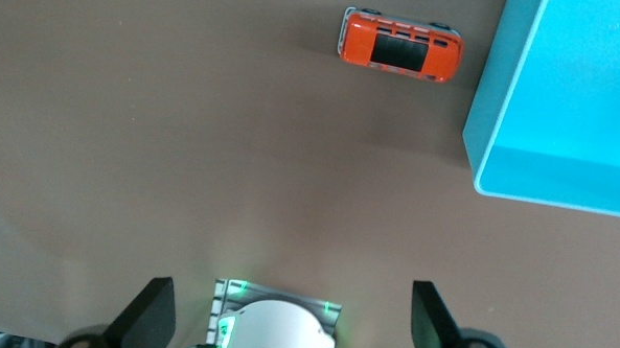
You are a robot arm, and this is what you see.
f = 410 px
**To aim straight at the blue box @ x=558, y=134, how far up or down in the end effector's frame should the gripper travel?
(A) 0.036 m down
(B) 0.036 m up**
B

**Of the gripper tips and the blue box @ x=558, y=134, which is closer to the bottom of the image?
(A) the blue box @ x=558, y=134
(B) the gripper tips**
B

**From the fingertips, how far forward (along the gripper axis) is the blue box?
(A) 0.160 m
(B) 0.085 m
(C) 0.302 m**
C

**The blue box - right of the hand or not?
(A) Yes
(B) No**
A

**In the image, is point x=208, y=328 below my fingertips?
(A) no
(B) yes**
B

